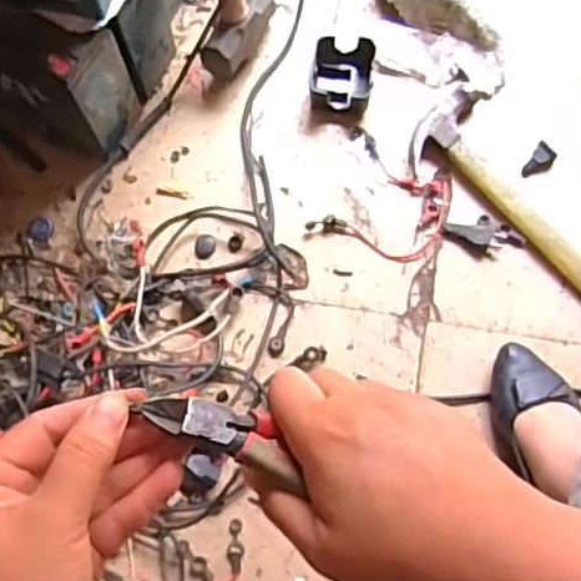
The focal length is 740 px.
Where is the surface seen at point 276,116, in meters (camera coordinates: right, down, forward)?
(-0.017, -0.204, 0.883)

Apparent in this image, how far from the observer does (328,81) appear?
884mm

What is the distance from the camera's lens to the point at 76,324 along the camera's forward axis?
798mm

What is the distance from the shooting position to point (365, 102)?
88.0 centimetres

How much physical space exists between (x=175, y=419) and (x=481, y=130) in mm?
665

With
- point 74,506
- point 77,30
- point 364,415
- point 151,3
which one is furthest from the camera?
point 151,3

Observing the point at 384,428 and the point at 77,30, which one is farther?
the point at 77,30

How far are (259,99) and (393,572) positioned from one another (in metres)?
0.694

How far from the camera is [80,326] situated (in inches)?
31.29

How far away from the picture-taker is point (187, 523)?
0.749 m

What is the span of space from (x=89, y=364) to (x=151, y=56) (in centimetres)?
36.8

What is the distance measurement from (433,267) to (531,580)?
1.918 feet

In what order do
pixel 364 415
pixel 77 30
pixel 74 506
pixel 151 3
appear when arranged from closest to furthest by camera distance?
pixel 74 506, pixel 364 415, pixel 77 30, pixel 151 3

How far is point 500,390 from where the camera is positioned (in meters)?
0.771

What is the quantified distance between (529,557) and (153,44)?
29.62 inches

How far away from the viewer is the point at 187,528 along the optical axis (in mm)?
750

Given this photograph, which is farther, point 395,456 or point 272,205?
point 272,205

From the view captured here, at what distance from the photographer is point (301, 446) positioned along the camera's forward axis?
31.4 centimetres

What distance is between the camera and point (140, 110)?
0.879 meters

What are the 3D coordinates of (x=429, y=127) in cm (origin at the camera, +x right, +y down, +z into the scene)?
(15.8, -18.4, 85.6)

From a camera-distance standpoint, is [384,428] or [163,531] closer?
[384,428]

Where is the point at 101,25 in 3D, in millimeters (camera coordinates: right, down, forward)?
(-182, -255, 725)

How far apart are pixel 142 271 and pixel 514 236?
1.370 feet
